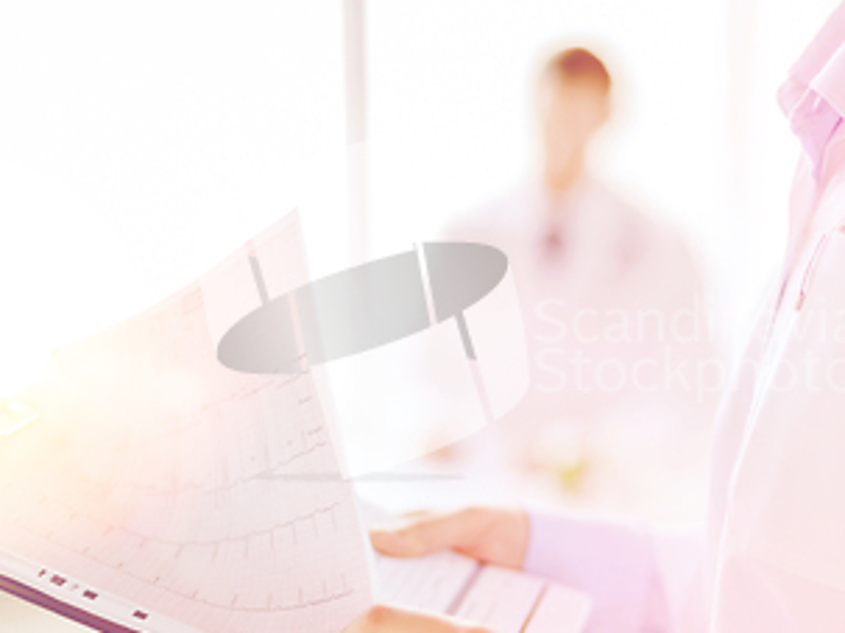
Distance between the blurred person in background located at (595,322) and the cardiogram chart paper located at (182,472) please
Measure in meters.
Roughly 1.196 m.
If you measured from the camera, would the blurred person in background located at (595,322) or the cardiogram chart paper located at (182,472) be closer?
The cardiogram chart paper.
